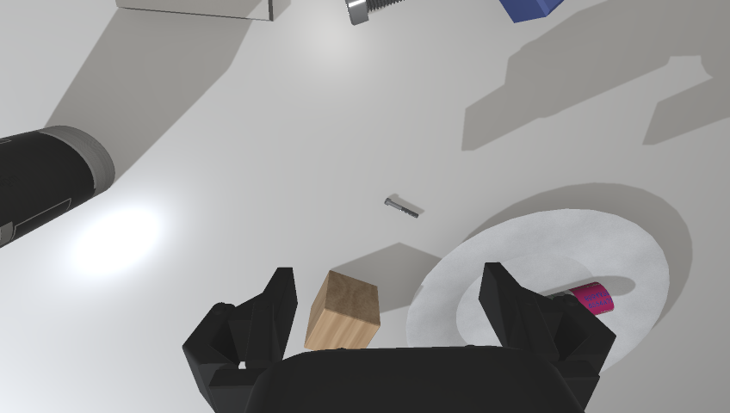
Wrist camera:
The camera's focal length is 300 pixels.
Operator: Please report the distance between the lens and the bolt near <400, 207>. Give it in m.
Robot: approximately 0.195 m
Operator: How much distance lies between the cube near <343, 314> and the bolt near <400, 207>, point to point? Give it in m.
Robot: approximately 0.076 m
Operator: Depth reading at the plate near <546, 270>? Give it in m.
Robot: approximately 0.220 m
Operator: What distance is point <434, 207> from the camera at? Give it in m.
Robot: approximately 0.200 m
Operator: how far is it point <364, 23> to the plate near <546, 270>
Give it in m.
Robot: approximately 0.202 m
